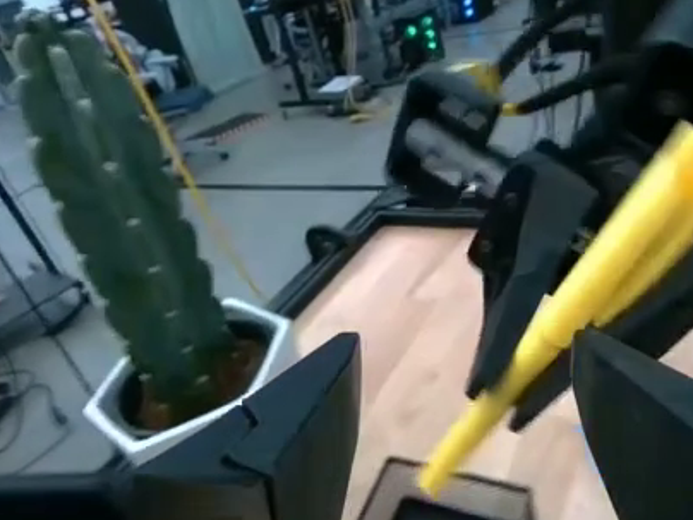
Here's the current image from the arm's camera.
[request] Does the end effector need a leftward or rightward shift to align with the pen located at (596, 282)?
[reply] right
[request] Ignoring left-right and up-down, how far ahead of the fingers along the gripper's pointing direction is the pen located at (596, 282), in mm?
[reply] 36
